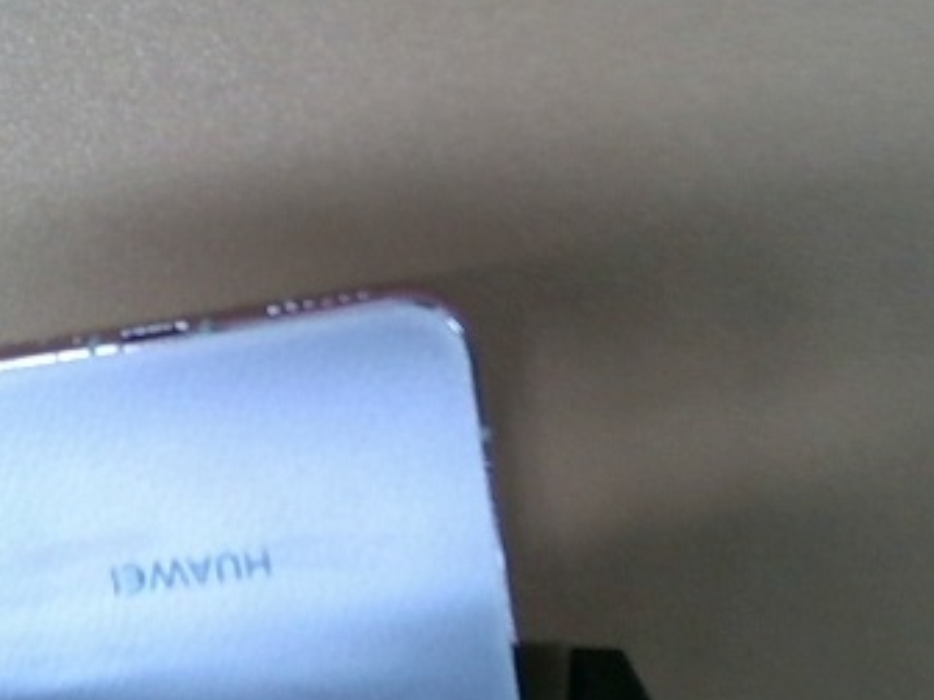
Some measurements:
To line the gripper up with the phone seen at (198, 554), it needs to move 0.2 inches left.
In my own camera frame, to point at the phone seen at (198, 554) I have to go up.
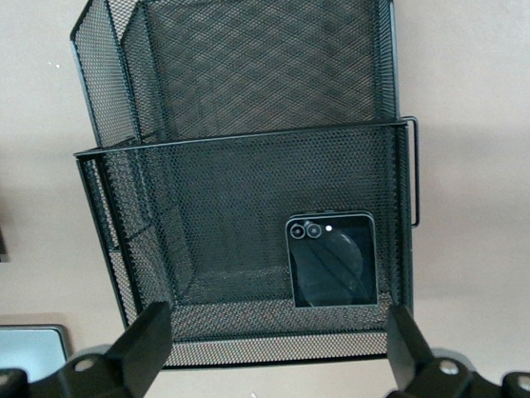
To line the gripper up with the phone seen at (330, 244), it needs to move 1.2 inches right.
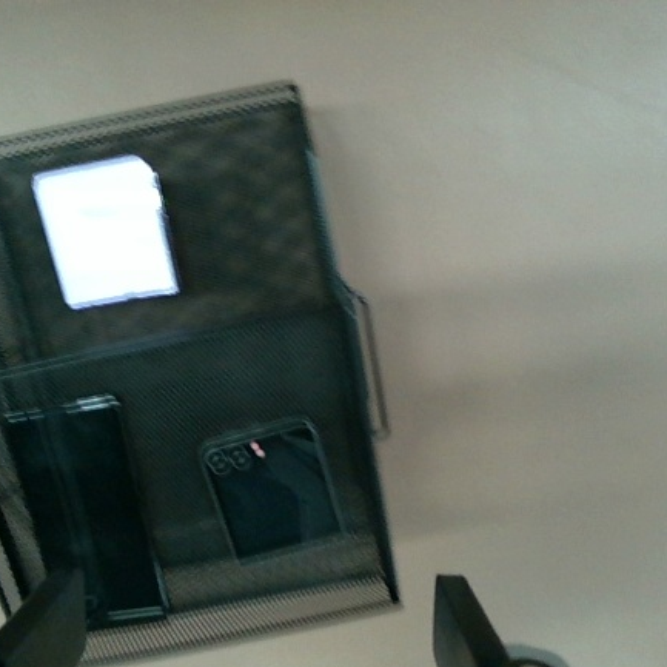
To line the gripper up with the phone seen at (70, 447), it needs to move 5.2 inches left.
